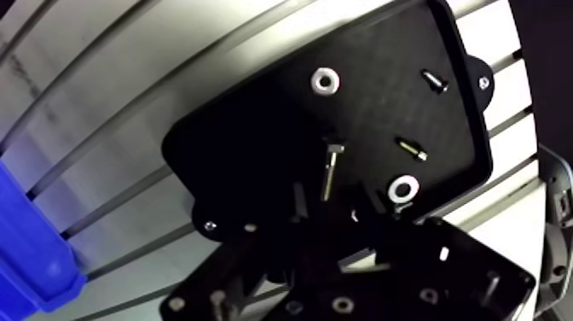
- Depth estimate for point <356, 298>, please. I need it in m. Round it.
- 0.09 meters
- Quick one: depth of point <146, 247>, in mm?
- 265 millimeters
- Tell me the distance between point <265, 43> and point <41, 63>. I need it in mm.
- 161 millimeters
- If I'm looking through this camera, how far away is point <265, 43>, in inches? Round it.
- 7 inches
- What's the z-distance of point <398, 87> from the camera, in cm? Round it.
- 20 centimeters
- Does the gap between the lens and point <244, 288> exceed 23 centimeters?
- no
